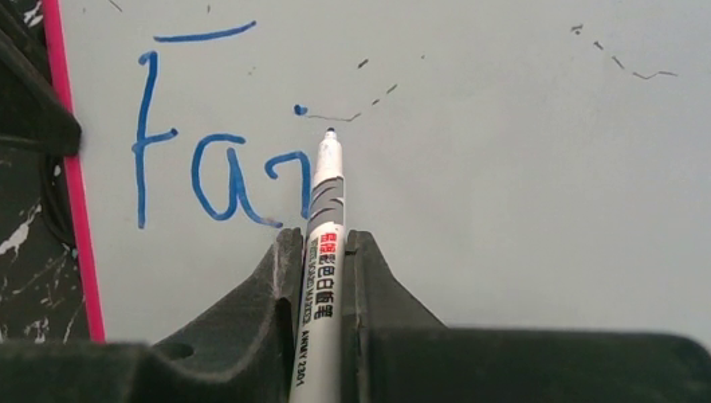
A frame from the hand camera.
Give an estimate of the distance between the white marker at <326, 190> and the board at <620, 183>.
12.1 cm
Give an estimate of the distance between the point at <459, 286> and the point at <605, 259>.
5.8 cm
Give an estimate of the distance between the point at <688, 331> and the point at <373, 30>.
17.9 cm
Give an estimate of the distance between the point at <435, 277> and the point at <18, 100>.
16.4 cm
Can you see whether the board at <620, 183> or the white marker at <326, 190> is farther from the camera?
The board
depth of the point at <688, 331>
24.1 cm
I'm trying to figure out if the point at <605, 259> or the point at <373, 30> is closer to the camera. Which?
The point at <373, 30>
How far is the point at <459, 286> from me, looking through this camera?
23.4 cm
